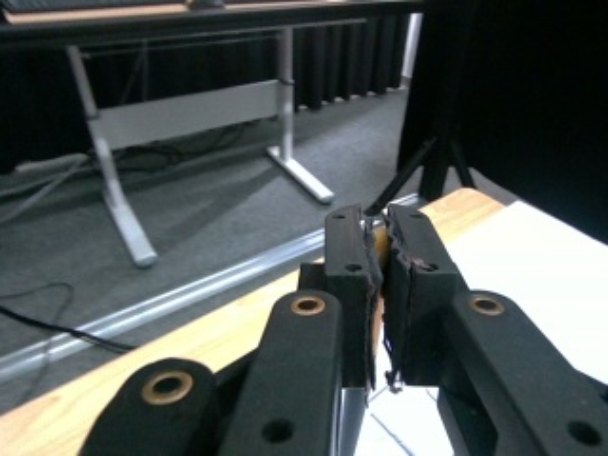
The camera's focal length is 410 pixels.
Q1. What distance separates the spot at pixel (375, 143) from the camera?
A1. around 86.9 inches

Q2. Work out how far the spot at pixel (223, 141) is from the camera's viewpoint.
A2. around 85.8 inches

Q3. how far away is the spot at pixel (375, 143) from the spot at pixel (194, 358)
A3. around 75.7 inches

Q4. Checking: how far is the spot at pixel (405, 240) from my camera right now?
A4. around 3.5 inches

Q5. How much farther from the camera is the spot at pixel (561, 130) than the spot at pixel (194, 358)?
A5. around 29.5 inches

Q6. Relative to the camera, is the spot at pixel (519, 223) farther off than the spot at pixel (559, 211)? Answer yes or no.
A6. no

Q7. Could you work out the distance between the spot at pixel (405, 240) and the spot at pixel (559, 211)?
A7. around 57.6 inches

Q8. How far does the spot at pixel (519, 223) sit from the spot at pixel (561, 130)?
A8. around 31.1 inches

